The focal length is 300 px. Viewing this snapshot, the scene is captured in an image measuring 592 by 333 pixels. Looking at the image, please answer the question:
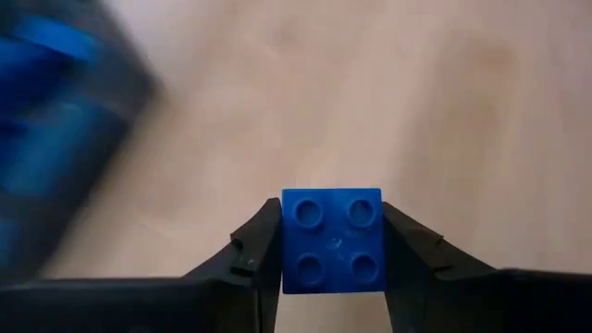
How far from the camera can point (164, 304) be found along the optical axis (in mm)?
36

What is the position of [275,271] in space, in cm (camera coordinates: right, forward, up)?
(-0.6, 8.2, -2.8)

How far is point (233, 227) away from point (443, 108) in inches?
5.60

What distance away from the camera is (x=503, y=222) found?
152 millimetres

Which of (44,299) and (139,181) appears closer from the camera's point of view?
(44,299)

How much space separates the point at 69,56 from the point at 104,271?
0.137 meters

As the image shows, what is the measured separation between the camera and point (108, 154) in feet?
0.650

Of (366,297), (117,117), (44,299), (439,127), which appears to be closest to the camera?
(44,299)

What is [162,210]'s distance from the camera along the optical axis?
0.182 meters

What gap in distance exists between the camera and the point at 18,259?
0.540ft

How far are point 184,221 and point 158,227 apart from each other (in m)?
0.017

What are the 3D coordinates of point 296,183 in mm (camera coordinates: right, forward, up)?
(-1, 175, -8)

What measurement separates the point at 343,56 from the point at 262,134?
0.077 meters

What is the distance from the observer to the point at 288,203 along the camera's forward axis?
0.092 m

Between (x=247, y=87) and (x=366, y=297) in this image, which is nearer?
(x=366, y=297)

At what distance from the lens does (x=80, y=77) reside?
0.166 metres

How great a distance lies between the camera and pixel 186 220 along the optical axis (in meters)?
0.177
